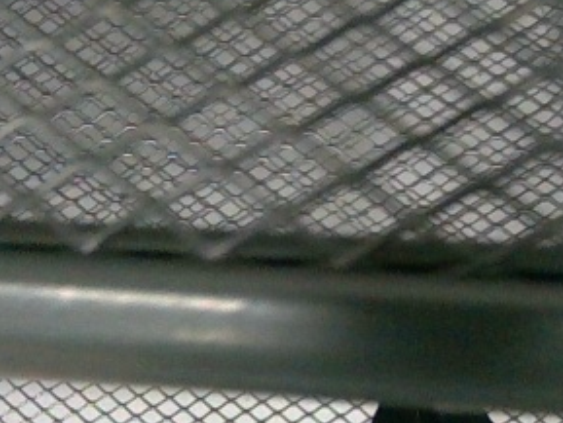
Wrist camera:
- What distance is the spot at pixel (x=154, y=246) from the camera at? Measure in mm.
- 75 mm
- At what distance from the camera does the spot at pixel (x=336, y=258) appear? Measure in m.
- 0.074 m
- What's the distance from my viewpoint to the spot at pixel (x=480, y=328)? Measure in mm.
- 70 mm
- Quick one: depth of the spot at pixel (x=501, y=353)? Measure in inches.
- 2.8 in
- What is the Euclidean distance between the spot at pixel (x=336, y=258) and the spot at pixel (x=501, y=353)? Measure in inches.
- 0.7 in
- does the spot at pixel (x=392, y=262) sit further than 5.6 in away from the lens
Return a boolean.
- false
